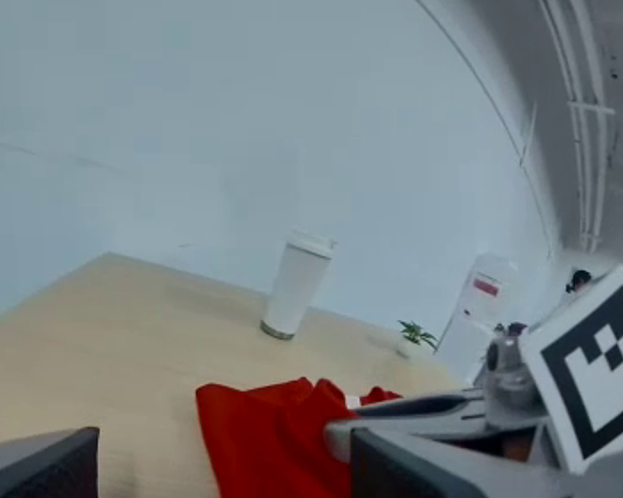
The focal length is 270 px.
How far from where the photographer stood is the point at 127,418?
0.15 meters

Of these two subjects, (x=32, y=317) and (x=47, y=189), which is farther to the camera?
(x=47, y=189)

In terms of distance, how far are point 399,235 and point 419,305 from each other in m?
0.52

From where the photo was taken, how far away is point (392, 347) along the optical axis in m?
0.71

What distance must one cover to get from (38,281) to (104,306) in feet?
1.37

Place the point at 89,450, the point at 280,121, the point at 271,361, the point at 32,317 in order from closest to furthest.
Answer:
the point at 89,450
the point at 32,317
the point at 271,361
the point at 280,121

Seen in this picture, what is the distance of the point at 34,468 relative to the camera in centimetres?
3.2

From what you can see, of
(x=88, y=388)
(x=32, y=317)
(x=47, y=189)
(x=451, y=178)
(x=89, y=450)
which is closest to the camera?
(x=89, y=450)

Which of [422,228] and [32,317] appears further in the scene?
[422,228]

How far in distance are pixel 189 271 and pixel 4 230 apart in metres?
0.52

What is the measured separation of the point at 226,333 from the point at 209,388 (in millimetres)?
188

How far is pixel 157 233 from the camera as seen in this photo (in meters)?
0.65

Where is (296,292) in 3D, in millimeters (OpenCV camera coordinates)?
(-24, 74, 462)

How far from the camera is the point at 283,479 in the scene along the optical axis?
0.16 meters

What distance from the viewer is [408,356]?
690mm

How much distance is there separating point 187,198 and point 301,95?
474 mm

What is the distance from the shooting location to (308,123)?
0.85m

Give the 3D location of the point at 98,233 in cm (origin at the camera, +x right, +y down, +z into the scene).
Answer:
(-52.7, -6.2, 54.8)

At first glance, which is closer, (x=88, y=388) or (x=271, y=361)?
(x=88, y=388)

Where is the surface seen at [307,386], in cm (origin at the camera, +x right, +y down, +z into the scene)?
(0.2, 16.5, 30.3)

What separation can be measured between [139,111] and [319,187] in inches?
23.13

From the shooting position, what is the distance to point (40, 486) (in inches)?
1.18

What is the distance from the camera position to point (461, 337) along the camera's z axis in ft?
5.88
